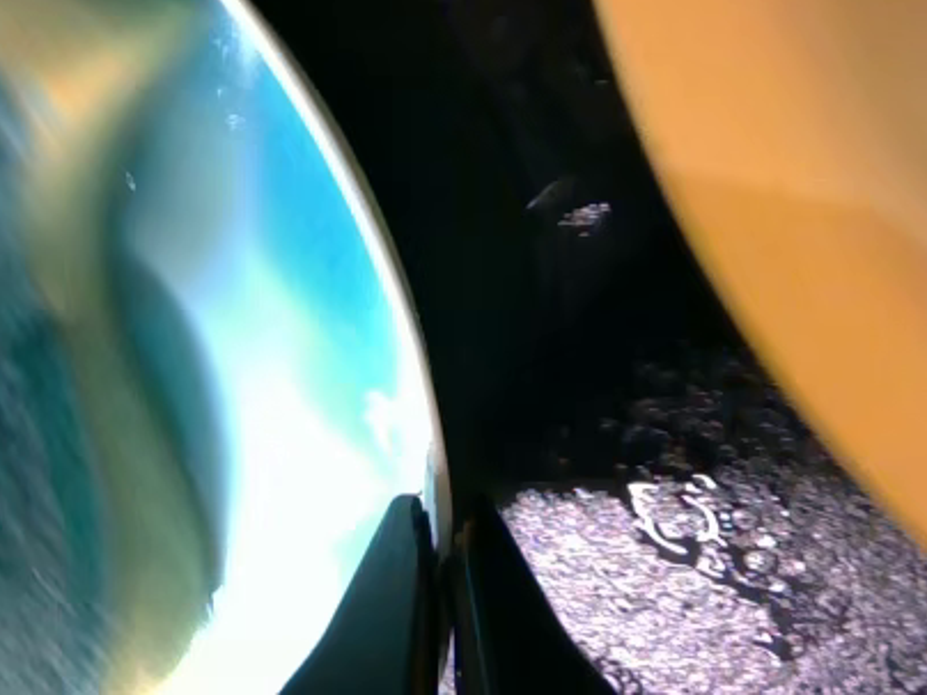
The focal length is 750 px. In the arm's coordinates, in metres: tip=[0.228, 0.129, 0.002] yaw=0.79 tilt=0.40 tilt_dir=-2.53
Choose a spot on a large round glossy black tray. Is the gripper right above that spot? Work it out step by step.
Large round glossy black tray: pixel (496, 168)
Going straight down, the gripper lands at: (460, 487)
Error right in the image: about 0.003 m
Error up in the image: about 0.047 m
Image right, in the arm's axes = (cos(yaw), sin(yaw)) = (cos(0.79), sin(0.79)) = (0.704, 0.710)
Image up, in the arm's axes = (-sin(yaw), cos(yaw)) = (-0.710, 0.704)
Move = error right * image right + error up * image up = 0.003 * (0.704, 0.710) + 0.047 * (-0.710, 0.704) = (-0.031, 0.035) m
Target = tip + move = (0.228, 0.129) + (-0.031, 0.035) = (0.197, 0.164) m
Distance to move = sqrt((-0.031)^2 + 0.035^2) = 0.047 m
Lined up (within 0.02 m)? 0.047 >= 0.02, so no
